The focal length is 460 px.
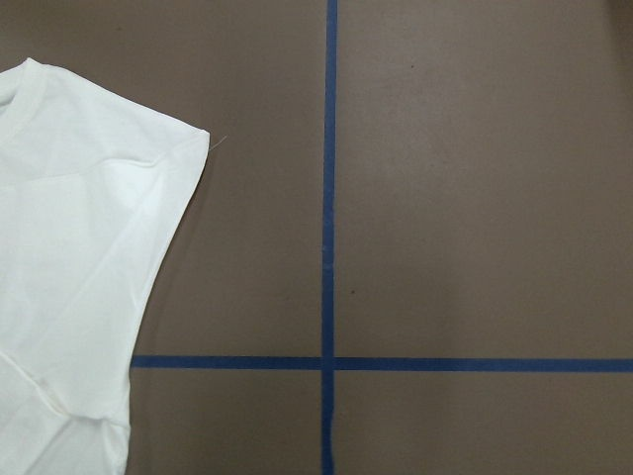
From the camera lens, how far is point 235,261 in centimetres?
39.2

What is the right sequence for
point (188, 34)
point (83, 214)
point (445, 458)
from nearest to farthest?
point (445, 458) < point (83, 214) < point (188, 34)

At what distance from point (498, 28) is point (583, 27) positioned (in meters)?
0.075

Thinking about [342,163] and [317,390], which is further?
[342,163]

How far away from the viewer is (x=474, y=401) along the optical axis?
35.0 centimetres

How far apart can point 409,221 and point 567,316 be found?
0.143m

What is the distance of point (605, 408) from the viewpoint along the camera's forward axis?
34.0 centimetres

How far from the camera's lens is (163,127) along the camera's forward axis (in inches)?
16.84

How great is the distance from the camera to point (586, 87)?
1.316ft

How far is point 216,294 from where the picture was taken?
387mm

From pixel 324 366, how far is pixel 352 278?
74 millimetres

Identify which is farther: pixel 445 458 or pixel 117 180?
pixel 117 180

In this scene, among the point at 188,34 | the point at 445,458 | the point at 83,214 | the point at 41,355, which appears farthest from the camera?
the point at 188,34

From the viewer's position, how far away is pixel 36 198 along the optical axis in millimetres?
424

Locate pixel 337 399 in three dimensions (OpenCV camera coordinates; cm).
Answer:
(1.6, 12.8, 35.9)

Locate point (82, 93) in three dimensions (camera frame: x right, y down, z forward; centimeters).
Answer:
(-22.9, -13.9, 44.5)

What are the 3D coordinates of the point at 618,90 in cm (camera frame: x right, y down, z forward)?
(26.3, -12.7, 39.8)

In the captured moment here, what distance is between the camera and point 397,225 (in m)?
0.387

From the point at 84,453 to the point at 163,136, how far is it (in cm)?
27.6

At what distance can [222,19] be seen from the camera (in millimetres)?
451

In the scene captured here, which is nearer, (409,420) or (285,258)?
(409,420)

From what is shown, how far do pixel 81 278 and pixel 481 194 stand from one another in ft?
1.158

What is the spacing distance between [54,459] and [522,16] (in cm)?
55.7
